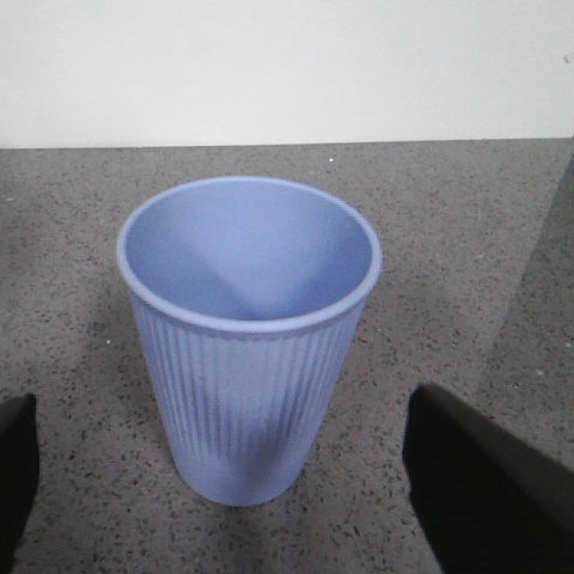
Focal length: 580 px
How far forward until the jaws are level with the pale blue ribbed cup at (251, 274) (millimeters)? around 120mm
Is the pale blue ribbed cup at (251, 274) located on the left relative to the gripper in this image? no
